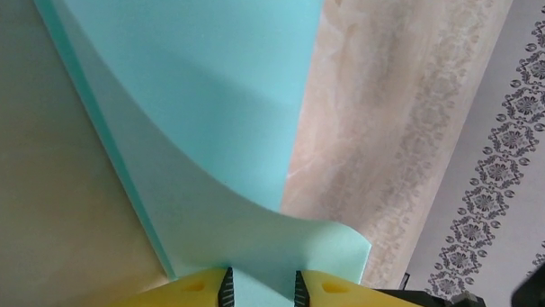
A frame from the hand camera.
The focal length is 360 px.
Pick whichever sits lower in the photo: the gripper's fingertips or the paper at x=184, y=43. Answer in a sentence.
The gripper's fingertips are lower in the photo.
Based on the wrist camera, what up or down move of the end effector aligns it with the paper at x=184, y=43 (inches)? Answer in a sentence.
Shift 2.4 inches up to line up.
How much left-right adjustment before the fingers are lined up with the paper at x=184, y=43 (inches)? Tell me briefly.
Looks like 0.7 inches to the left.
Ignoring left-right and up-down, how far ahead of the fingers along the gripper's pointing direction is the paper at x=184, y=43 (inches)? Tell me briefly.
Still 0.3 inches.
